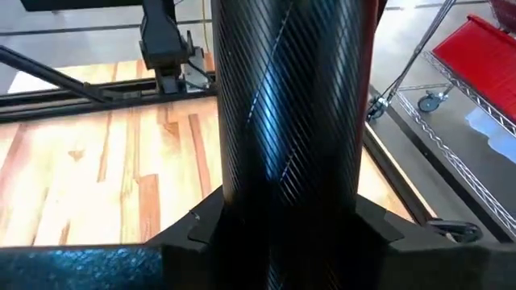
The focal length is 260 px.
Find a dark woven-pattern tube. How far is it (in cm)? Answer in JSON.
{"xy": [294, 44], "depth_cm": 5.4}
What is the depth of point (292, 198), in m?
0.063
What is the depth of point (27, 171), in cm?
46.0
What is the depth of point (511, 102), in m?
1.009
